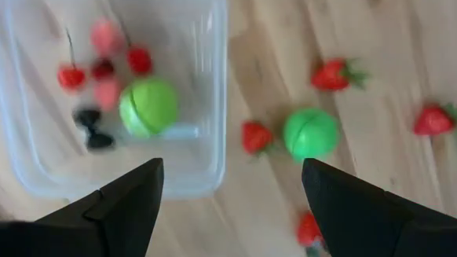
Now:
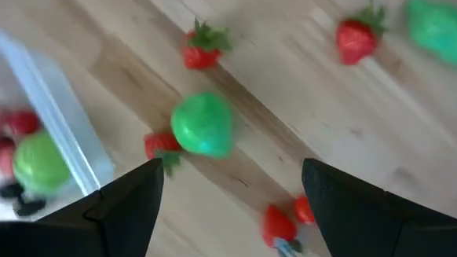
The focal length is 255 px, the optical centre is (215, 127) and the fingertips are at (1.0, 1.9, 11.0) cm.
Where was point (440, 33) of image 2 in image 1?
out of view
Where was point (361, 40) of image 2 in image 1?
[443, 125]
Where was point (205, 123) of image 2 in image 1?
[321, 137]
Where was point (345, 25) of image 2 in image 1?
[434, 108]
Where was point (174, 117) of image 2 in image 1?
[296, 121]
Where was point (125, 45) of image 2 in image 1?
[268, 38]
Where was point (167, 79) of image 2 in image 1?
[287, 83]
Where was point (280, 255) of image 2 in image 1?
[308, 253]
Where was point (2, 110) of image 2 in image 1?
[127, 41]
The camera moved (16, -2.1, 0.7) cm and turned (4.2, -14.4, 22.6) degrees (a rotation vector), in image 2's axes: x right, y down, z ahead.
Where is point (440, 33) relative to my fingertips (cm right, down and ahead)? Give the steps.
Same point in image 1: out of view, so can't triangulate
Depth ≈ 18.1 cm
Right of the camera ≈ 16.2 cm
Down from the camera ≈ -6.8 cm
Offset = (right, down, depth) - fingertips = (16.2, -6.8, 18.1) - (1.0, 1.9, 11.0) = (15.2, -8.7, 7.1) cm
Would the fingertips close on that exact spot? no
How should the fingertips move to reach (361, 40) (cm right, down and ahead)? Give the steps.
Same point in image 1: (443, 125)
Lens distortion: small
With the camera's turn undone = (443, 125) rotated by (-4.2, 14.4, -22.6) degrees = (566, 16)
Disparity in x = 566 - 361 = 205 px
Pixels from centre = 566 - 215 = 351 px
Depth = (focal length · move right - pixels from centre · move ahead) / disparity = (255 · 16 - 351 · 0.7) / 205 = (4080 - 245.7) / 205 = 3834.3 / 205 = 18.7 cm
Right of the camera ≈ 10.8 cm
Down from the camera ≈ -6.5 cm
Offset = (right, down, depth) - fingertips = (10.8, -6.5, 18.7) - (1.0, 1.9, 11.0) = (9.8, -8.4, 7.7) cm
Would the fingertips close on that exact spot? no
